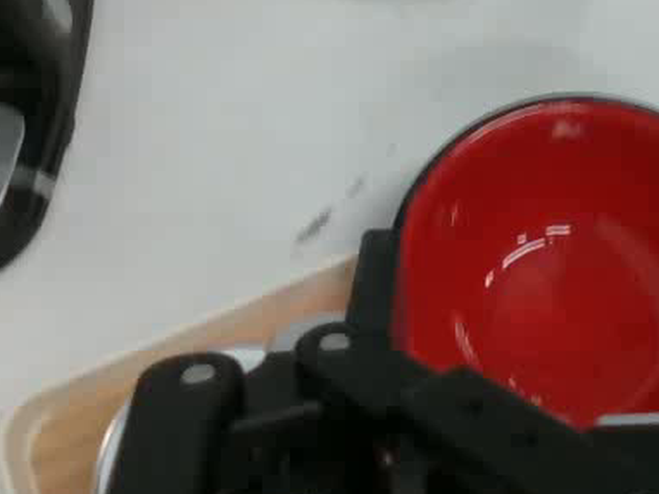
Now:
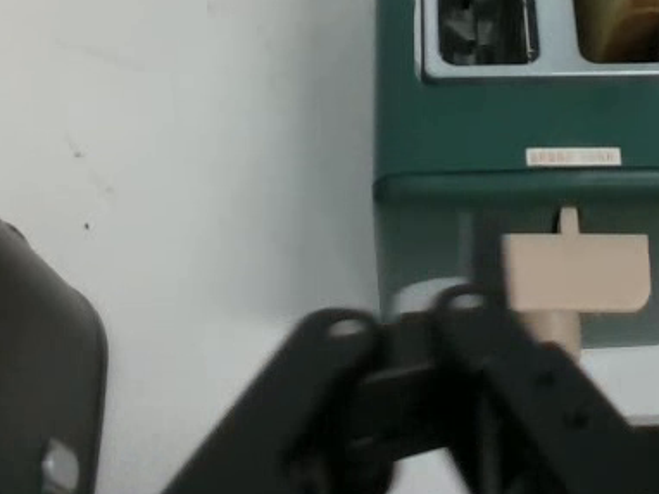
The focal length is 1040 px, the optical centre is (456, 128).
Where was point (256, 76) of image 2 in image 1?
out of view
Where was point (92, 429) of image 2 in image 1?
[83, 1]
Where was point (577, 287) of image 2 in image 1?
out of view
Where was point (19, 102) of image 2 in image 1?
out of view
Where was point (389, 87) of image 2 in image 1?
out of view
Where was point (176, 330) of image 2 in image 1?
out of view
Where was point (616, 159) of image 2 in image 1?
out of view
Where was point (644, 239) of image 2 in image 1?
out of view
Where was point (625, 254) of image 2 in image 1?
out of view
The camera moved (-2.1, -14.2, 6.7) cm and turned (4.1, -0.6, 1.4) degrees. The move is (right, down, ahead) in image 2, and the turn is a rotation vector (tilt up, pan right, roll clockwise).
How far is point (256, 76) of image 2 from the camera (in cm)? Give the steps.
Same point in image 1: out of view, so can't triangulate
Depth by eye ~ 53.3 cm
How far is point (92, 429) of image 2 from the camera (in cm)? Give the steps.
Same point in image 1: (83, 1)
Lens distortion: small
Without the rotation = (83, 1) rotated by (-4.1, 0.6, -1.4) degrees = (95, 85)
Disparity in y = 85 - 429 = -344 px
Pixels from centre = 85 - 128 = -43 px
Depth = (focal length * move down - pixels from centre * move ahead) / disparity = (1040 * (-14.2) - (-43) * 6.7) / (-344) = (-14768 - (-288.1)) / (-344) = -14479.9 / (-344) = 42.1 cm
